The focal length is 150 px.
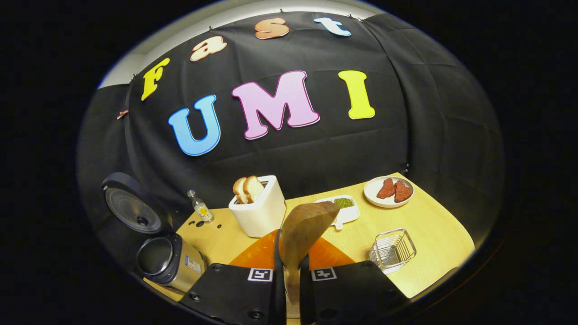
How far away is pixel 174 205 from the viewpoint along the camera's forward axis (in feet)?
2.12

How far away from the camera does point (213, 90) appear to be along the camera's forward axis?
54.5 centimetres

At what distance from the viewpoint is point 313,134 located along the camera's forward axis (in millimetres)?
661

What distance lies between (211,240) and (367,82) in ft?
3.75

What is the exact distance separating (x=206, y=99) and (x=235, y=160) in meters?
0.39

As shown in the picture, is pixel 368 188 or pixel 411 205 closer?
pixel 411 205

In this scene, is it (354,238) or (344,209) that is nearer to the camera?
(354,238)

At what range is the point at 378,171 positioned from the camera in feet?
2.45

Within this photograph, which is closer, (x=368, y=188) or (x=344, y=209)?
(x=344, y=209)

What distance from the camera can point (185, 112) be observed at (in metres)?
0.56

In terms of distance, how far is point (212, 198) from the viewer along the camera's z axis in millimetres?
726

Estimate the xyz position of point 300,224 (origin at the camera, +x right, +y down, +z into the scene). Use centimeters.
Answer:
(0.6, 3.8, 7.9)

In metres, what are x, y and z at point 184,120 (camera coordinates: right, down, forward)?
(-0.546, -0.272, 0.574)

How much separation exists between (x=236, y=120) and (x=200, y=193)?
49.8cm

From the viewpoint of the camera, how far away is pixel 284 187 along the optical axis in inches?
28.97

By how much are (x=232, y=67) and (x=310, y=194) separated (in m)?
0.85

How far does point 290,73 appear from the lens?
55.7 centimetres
